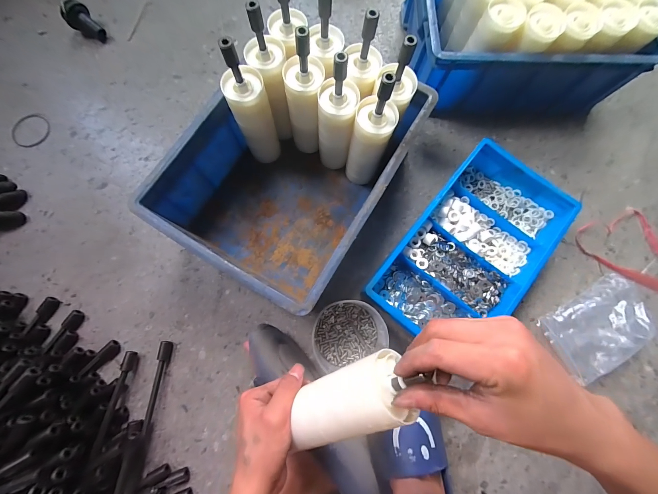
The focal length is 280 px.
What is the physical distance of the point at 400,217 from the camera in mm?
551

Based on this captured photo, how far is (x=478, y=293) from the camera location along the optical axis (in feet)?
1.535

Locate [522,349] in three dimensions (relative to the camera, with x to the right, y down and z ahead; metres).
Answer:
(0.125, 0.066, 0.180)

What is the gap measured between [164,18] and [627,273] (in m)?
1.104

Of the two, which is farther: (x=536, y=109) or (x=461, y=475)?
(x=536, y=109)

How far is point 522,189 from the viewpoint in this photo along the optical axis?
0.514 metres

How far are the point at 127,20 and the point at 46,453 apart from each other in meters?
0.842

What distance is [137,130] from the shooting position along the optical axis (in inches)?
22.71

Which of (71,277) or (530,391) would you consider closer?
(530,391)

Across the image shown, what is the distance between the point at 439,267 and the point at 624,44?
47.8 cm

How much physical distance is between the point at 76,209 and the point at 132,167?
5.06 inches

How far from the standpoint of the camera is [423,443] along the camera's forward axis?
0.398 meters

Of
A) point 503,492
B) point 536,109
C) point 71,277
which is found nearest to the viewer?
point 503,492

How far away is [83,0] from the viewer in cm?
65.2

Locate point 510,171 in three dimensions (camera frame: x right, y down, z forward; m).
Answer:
(0.322, -0.134, 0.496)

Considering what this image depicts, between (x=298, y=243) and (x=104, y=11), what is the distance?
718 mm

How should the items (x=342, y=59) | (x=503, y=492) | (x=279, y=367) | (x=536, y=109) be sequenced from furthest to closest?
(x=536, y=109) → (x=503, y=492) → (x=279, y=367) → (x=342, y=59)

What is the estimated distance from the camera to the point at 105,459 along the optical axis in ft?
1.335

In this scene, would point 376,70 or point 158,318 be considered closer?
point 376,70

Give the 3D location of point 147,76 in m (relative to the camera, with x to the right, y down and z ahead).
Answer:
(-0.390, -0.366, 0.600)

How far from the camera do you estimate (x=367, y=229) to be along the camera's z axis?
1.785 feet

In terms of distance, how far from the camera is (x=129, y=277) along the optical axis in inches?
20.24

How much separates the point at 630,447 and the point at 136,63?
3.015 feet
